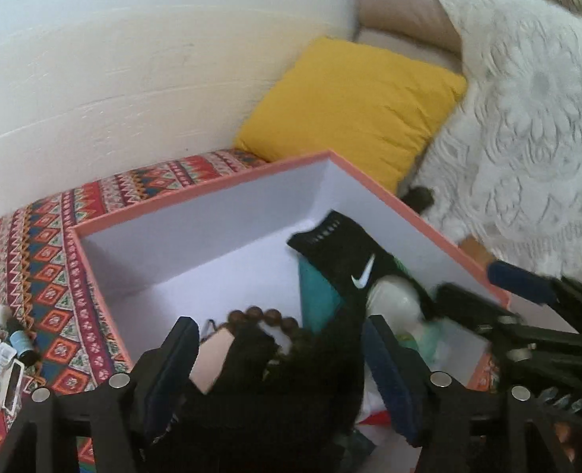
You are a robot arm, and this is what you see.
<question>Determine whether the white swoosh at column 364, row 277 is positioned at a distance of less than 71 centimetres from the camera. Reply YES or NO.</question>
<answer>YES</answer>
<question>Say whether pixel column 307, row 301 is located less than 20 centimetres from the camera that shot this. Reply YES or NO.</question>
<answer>NO</answer>
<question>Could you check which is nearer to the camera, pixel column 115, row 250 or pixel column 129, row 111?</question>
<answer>pixel column 115, row 250</answer>
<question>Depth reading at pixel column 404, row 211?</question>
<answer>about 32.0 centimetres</answer>
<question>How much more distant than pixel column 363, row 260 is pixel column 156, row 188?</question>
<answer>about 11.0 centimetres</answer>
